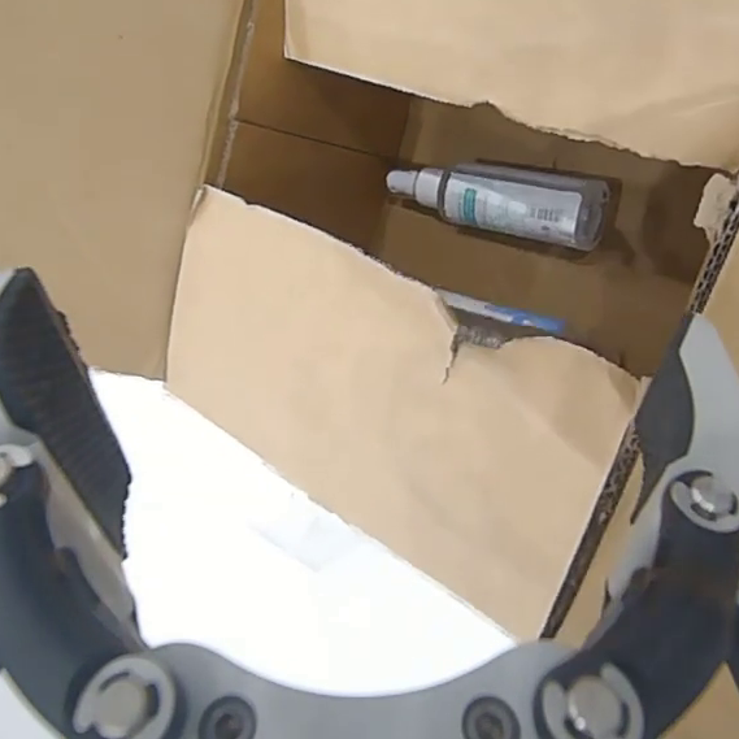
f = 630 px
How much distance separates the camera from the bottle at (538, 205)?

0.35 metres.

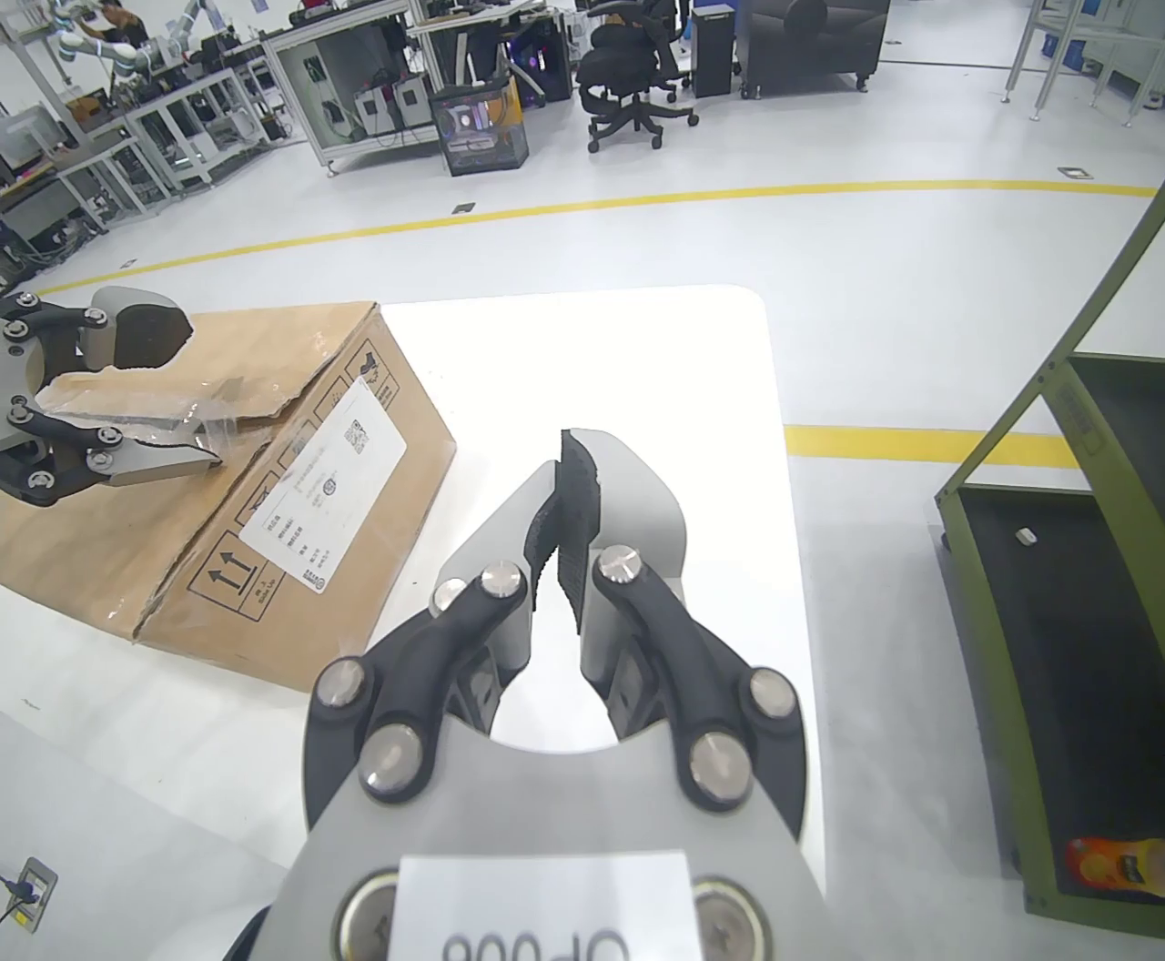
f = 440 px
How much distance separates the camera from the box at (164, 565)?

0.21 metres.

